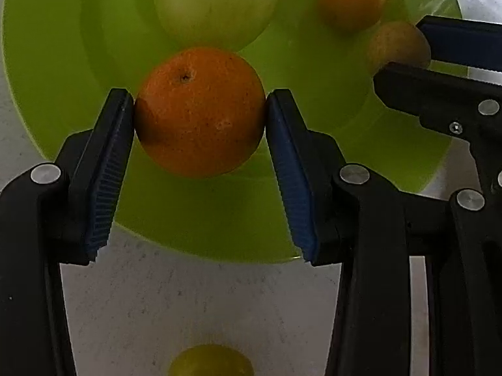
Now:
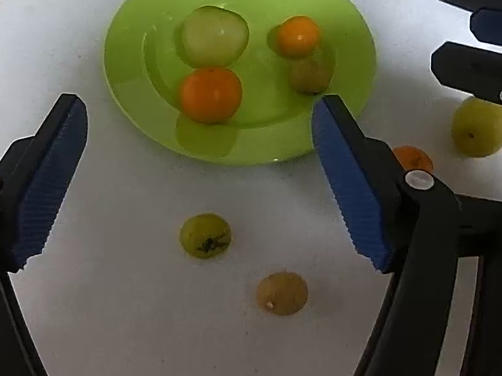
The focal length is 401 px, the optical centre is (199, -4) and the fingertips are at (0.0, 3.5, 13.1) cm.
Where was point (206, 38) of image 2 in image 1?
out of view
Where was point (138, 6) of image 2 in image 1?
out of view
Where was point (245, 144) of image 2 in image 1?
[262, 209]
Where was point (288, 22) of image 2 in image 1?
out of view
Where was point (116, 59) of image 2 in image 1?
[23, 19]
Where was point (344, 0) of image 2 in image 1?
out of view
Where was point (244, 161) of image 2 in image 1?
[262, 257]
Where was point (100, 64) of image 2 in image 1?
out of view
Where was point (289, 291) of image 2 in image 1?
out of view
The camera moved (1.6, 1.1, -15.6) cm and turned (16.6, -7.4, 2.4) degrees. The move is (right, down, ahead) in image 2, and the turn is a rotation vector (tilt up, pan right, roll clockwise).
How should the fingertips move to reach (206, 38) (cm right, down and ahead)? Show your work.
Match in image 1: out of view, so can't triangulate
Depth by eye ≈ 29.1 cm
Right of the camera = (x − centre x) × depth ÷ focal length = (206 − 199) × 29.1 ÷ 401 = 0.5 cm
Down from the camera = (y − centre y) × depth ÷ focal length = (38 − (-4)) × 29.1 ÷ 401 = 3.0 cm
Offset = (right, down, depth) − fingertips = (0.5, 3.0, 29.1) − (0.0, 3.5, 13.1) = (0.5, -0.5, 16.0) cm
Between the fingers? no
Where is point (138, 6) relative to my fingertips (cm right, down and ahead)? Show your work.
Match in image 1: out of view, so can't triangulate
Depth by eye ≈ 35.5 cm
Right of the camera = (x − centre x) × depth ÷ focal length = (138 − 199) × 35.5 ÷ 401 = -5.4 cm
Down from the camera = (y − centre y) × depth ÷ focal length = (6 − (-4)) × 35.5 ÷ 401 = 0.9 cm
Offset = (right, down, depth) − fingertips = (-5.4, 0.9, 35.5) − (0.0, 3.5, 13.1) = (-5.4, -2.6, 22.4) cm
Between the fingers? no
